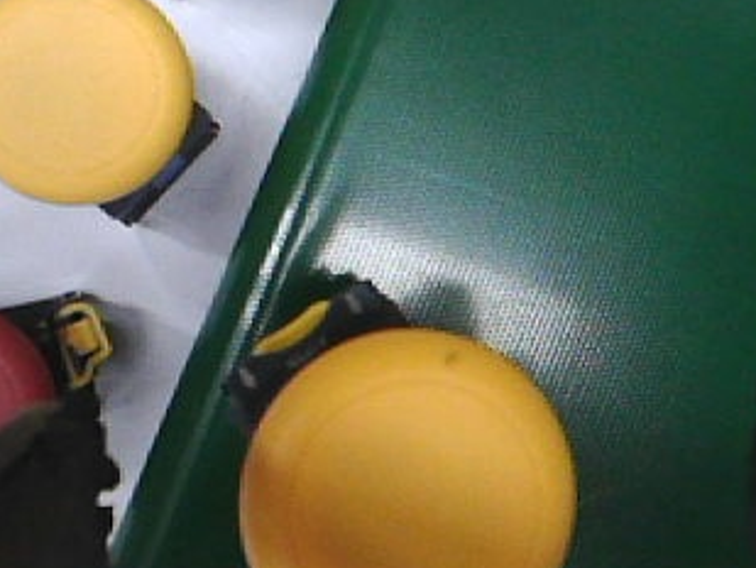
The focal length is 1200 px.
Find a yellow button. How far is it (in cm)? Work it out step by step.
Pixel: (407, 483)
Edge pixels: (240, 500), (573, 500)
Size in the image = 573 - 240 = 333 px
True size ≈ 3.7 cm
Distance from the camera = focal length × true size / size in the image = 1200 × 3.7 / 333 = 13.3 cm
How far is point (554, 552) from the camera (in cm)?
13.4
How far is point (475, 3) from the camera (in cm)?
21.3
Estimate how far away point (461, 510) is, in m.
0.131
